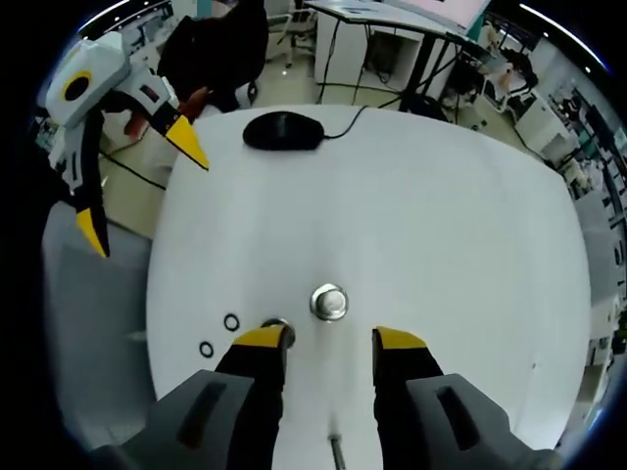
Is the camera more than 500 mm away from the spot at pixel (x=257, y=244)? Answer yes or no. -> No
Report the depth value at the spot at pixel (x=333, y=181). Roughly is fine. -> 245 mm
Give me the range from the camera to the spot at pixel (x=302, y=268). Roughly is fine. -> 210 mm
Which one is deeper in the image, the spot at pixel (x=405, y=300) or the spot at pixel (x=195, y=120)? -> The spot at pixel (x=195, y=120)
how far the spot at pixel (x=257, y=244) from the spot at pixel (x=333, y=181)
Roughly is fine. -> 116 mm
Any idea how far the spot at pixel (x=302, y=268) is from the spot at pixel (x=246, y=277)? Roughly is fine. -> 60 mm
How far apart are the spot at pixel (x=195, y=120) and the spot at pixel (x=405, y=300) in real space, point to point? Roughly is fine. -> 436 mm
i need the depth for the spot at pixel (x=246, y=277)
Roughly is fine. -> 205 mm
